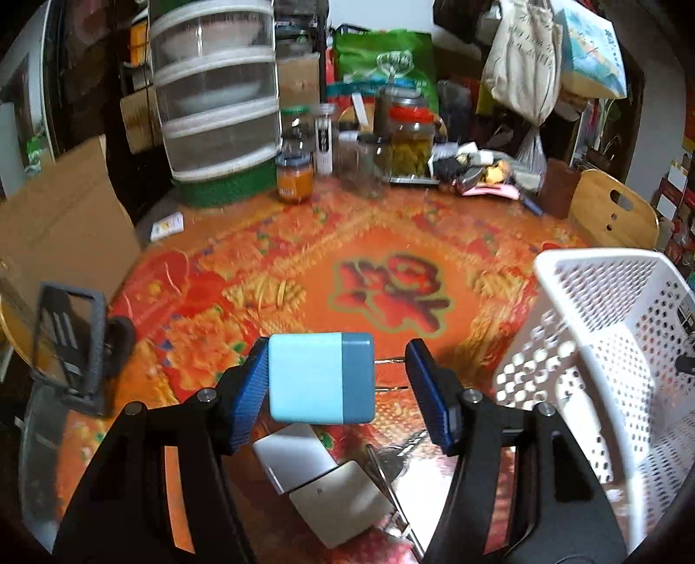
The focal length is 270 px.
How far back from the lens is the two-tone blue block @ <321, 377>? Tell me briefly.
Depth: 3.8 in.
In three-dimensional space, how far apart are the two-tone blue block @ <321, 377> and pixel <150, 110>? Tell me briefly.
They're about 40.5 in apart.
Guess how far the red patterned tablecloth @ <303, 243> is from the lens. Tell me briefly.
Maybe 13.9 in.
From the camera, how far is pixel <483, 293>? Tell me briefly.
Depth: 11.0 in.
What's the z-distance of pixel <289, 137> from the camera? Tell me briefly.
16.7 in, roughly.
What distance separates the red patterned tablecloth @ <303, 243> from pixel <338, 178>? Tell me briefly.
Around 8.7 in.
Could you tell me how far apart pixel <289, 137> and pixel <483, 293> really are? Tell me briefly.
That's roughly 15.6 in.
